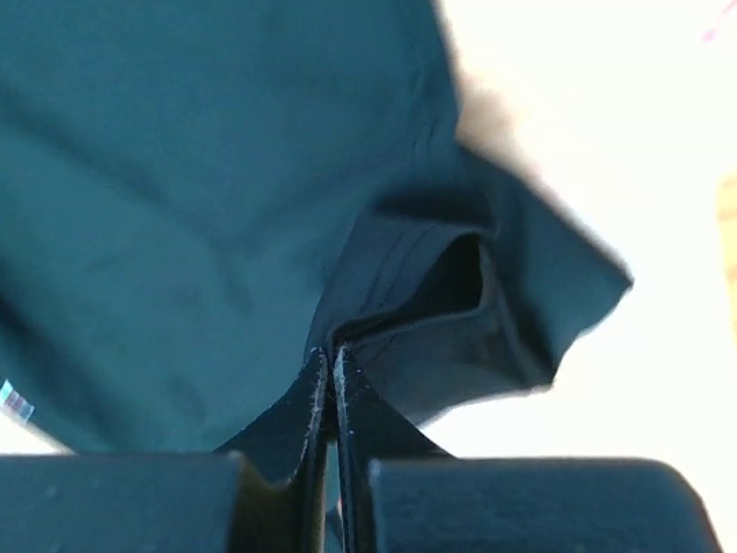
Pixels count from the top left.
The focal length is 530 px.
From the viewpoint of this photo, point (641, 36) is 194 millimetres away.
The distance from the camera to point (227, 325) is 293 millimetres.
The nearer to the camera, of point (666, 135) and point (622, 445), is point (666, 135).
Point (229, 99) appears at a camera distance of 249 millimetres.
Point (734, 358) lies at roughly 218 millimetres from the camera.
The camera is separated from point (206, 0) by 238 millimetres.
